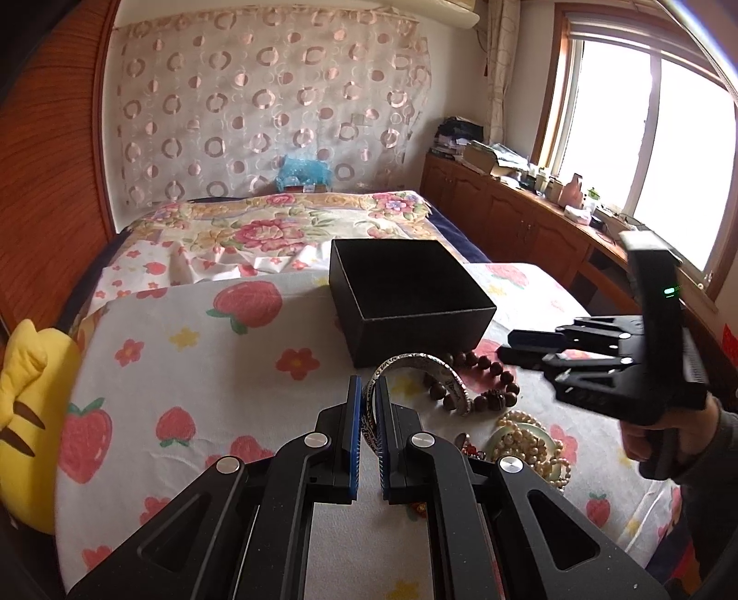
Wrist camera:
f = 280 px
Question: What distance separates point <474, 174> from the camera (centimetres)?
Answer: Depth: 162 cm.

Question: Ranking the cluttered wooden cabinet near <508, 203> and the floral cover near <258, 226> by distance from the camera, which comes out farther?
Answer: The cluttered wooden cabinet sits farther back.

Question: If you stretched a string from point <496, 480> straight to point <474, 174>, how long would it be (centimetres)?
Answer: Roughly 194 cm.

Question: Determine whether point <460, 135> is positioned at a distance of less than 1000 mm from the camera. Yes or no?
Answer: No

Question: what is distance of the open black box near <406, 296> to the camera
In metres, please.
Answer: It's roughly 0.33 m from the lens.

